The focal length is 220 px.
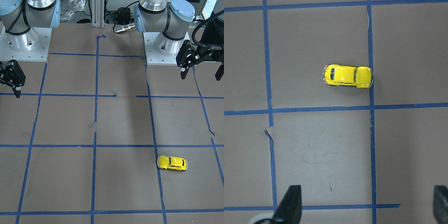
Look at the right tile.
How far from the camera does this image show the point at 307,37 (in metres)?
0.50

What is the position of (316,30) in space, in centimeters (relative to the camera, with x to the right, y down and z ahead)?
(-4.4, -18.6, 50.0)

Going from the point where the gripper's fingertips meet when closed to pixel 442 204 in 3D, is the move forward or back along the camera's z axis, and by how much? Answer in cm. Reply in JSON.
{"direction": "back", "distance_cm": 3.3}

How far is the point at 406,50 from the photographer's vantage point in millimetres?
486

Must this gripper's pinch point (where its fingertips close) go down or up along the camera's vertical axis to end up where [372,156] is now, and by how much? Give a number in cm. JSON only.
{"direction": "down", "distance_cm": 4.7}

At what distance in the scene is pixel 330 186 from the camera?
522mm

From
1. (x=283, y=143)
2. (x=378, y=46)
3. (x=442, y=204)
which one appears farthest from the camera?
(x=283, y=143)

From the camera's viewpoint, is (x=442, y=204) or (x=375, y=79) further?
(x=375, y=79)

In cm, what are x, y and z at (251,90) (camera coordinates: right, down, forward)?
(-19.8, -5.1, 52.1)

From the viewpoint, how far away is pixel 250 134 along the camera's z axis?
0.53 m

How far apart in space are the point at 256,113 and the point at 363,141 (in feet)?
0.85

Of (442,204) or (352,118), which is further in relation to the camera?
(352,118)

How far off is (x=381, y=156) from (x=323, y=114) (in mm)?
171

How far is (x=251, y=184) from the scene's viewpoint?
537mm

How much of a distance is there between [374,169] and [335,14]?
37.2cm

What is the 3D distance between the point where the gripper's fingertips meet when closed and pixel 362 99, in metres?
0.36

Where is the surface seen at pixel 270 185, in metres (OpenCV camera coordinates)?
(-0.158, 0.178, 0.534)

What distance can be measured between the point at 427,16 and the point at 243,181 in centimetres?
58.2

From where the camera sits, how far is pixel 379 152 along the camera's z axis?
50.7cm

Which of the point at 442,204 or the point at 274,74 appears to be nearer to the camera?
the point at 442,204

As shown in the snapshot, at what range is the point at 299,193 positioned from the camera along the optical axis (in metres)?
0.14

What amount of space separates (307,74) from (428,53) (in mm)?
284

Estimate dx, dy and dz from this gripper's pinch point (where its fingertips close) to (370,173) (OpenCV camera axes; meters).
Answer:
(0.061, 0.089, 0.353)

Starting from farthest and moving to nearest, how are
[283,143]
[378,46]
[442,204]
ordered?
[283,143]
[378,46]
[442,204]

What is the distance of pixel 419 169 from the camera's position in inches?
19.79

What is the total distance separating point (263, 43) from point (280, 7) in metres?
0.09

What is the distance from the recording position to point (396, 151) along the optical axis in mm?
504
